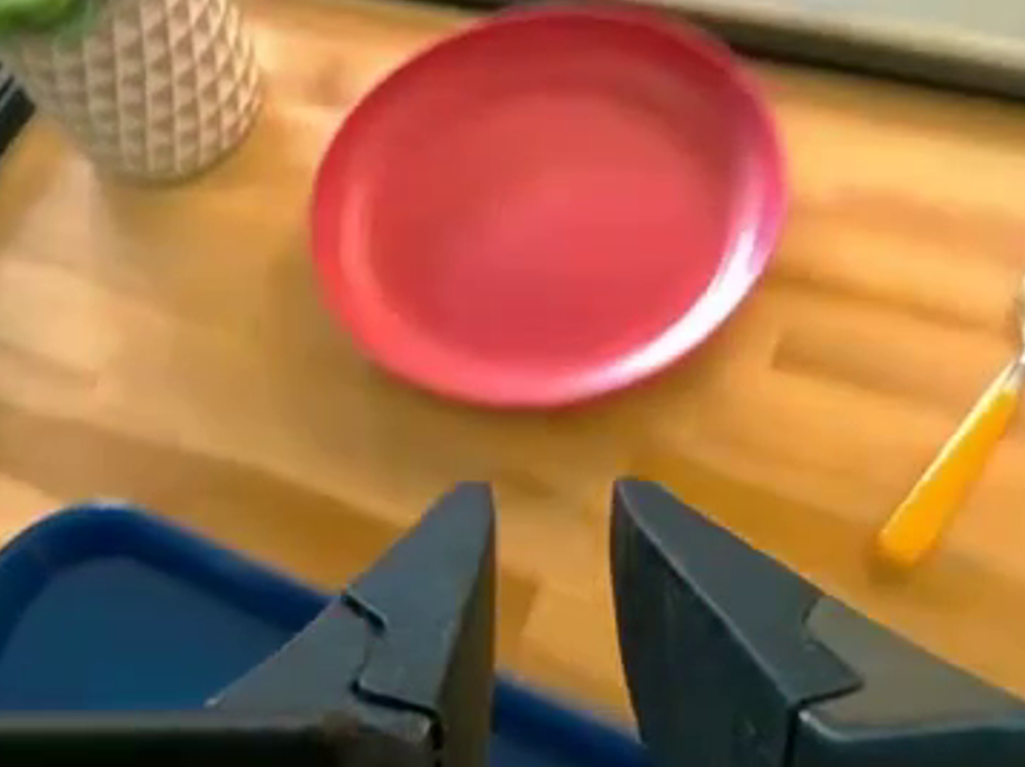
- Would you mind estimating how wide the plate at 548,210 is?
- 0.245 meters
